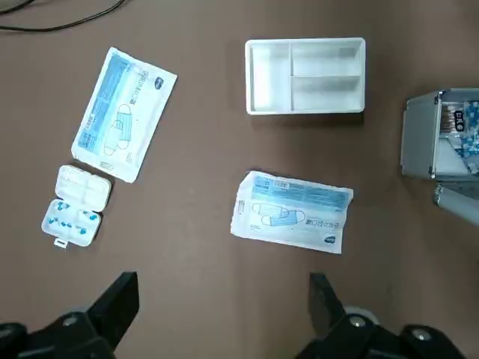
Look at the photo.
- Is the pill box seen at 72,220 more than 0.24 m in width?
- no
